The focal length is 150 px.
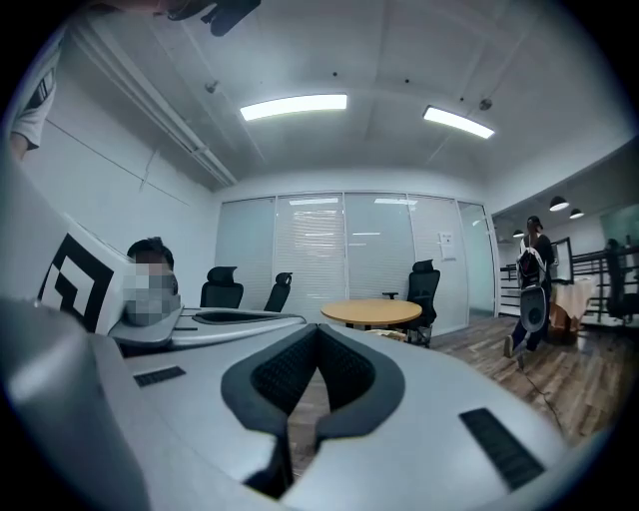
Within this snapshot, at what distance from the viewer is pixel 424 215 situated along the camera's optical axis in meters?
2.181

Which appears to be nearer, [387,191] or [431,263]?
[431,263]

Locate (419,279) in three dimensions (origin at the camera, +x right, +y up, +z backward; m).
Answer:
(1.361, -0.374, -1.815)

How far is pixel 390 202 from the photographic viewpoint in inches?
88.62

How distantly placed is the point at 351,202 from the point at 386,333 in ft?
6.420

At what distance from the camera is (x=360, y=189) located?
231.3 cm

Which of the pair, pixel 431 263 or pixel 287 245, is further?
pixel 287 245

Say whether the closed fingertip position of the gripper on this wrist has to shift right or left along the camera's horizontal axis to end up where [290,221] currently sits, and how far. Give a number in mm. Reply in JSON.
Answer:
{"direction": "left", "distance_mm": 462}

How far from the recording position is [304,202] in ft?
7.674

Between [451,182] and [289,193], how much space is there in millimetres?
3130

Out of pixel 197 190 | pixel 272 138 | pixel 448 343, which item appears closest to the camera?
pixel 448 343

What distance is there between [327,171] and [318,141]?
0.732 m

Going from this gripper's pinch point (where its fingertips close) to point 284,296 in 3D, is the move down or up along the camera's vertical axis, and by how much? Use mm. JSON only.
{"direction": "down", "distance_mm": 402}

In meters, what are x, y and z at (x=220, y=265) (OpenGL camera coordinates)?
(-1.671, -0.226, -2.246)

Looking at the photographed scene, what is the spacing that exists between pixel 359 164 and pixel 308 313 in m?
2.621

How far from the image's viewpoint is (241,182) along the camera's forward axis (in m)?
2.473

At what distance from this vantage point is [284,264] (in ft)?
7.237

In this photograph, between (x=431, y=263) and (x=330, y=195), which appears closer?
(x=431, y=263)

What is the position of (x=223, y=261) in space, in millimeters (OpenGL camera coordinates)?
(-1616, -158, -2257)

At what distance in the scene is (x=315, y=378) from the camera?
1257 millimetres

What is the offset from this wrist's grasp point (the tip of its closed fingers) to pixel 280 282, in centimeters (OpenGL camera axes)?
(-45.1, -29.7, -156.8)

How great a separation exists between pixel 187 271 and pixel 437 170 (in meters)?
4.724

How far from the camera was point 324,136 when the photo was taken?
235.7 centimetres

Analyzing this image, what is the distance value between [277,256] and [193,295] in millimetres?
1455

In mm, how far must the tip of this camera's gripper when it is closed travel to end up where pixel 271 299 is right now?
1756

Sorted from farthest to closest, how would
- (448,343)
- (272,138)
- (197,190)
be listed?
1. (272,138)
2. (197,190)
3. (448,343)

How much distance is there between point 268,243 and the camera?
2.264 metres
